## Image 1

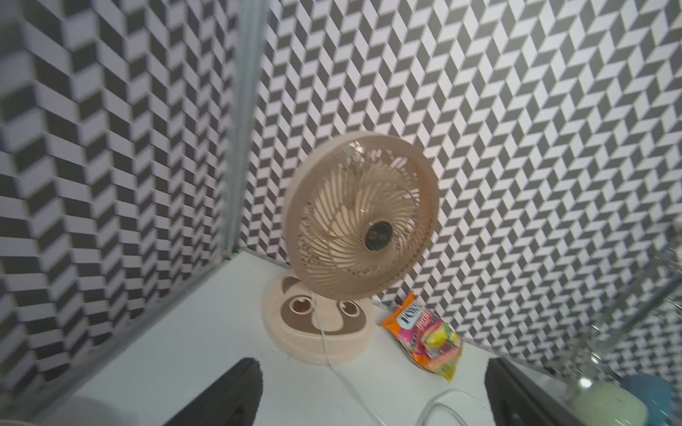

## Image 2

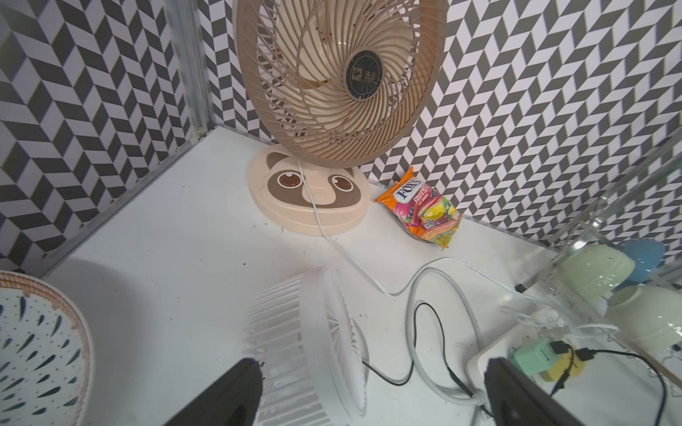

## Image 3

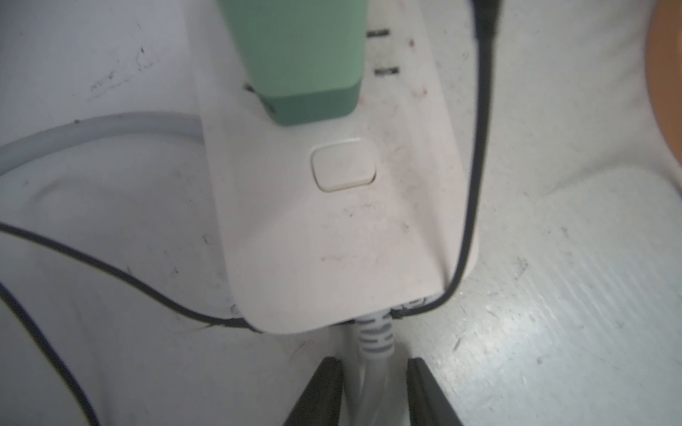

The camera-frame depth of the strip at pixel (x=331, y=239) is 7.2 centimetres.
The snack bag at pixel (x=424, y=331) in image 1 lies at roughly 50.5 centimetres from the camera.
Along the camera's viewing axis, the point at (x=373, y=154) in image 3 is 7.5 centimetres out.
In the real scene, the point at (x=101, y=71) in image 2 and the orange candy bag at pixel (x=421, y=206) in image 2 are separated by 51.9 centimetres, point to point.
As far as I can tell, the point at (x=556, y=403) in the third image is 9.6 centimetres from the camera.
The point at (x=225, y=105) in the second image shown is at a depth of 48.8 centimetres.
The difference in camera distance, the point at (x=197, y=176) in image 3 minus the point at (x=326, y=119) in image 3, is 3.3 centimetres.
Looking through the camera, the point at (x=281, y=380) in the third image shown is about 10.1 centimetres away.
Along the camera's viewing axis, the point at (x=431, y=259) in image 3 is 7.3 centimetres out.
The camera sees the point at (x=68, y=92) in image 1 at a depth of 21.7 centimetres.
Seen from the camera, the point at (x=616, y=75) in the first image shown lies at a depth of 36.5 centimetres.
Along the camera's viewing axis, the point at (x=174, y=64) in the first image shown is 30.5 centimetres out.
